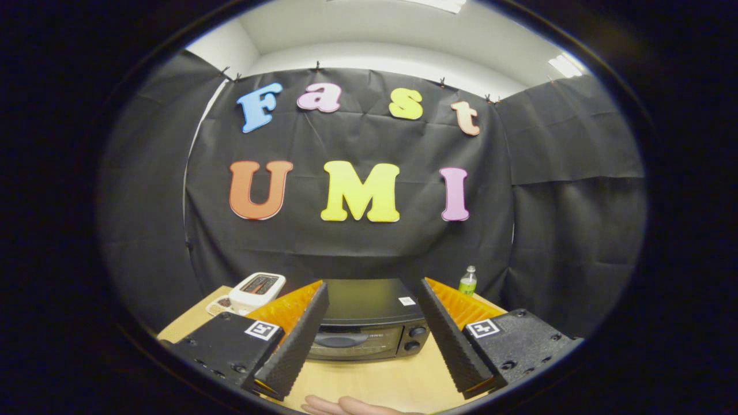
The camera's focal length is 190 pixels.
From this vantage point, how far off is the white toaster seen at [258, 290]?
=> 39.4 centimeters
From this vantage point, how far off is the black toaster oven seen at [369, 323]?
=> 27.6 centimeters
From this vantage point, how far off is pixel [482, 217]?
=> 88.0 centimeters
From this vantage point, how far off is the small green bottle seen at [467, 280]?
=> 53.4 centimeters
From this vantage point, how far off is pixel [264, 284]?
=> 44.2 centimeters
